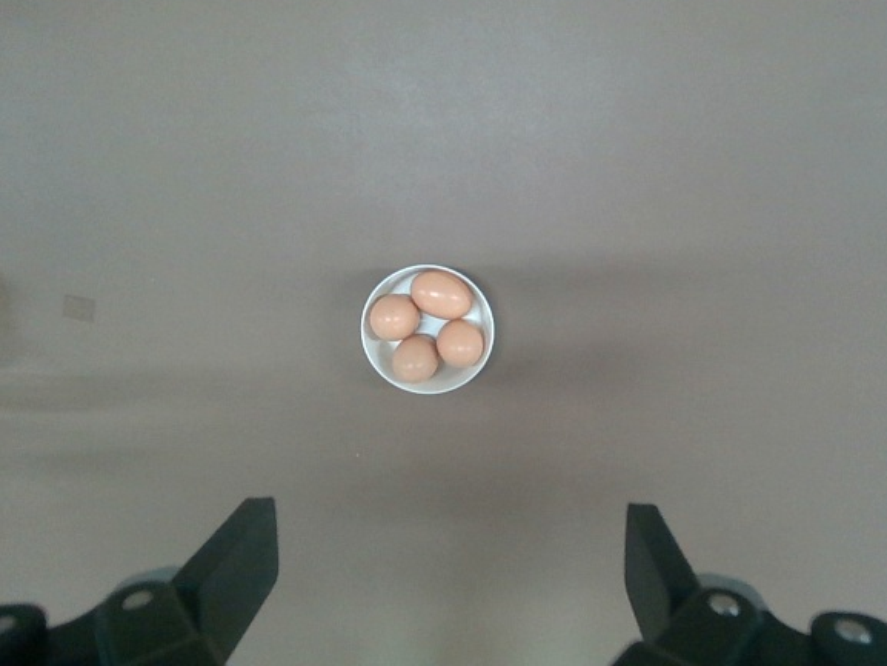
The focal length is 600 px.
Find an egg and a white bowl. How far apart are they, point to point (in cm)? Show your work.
Egg: pixel (438, 293), depth ≈ 52.9 cm
White bowl: pixel (449, 377), depth ≈ 55.6 cm
Offset across the image ≈ 7.9 cm
Depth offset = 55.6 − 52.9 = 2.7 cm
Total distance = √(offset across the image² + depth offset²) = √(7.9² + 2.7²) = 8.3 cm
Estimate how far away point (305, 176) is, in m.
0.55
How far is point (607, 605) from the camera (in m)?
0.65
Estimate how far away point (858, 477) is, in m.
0.62
